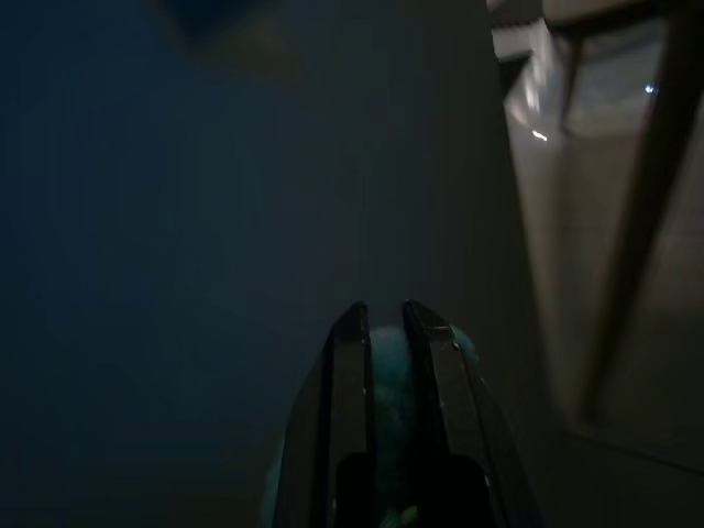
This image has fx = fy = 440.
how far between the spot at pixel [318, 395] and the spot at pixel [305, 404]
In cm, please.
~0.3 cm.
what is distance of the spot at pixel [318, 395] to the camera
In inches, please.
~3.2 in.
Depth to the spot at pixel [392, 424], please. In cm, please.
~8.4 cm.
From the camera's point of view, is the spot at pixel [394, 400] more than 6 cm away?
Yes.
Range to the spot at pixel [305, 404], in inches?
~3.2 in.
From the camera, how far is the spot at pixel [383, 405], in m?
~0.086 m.
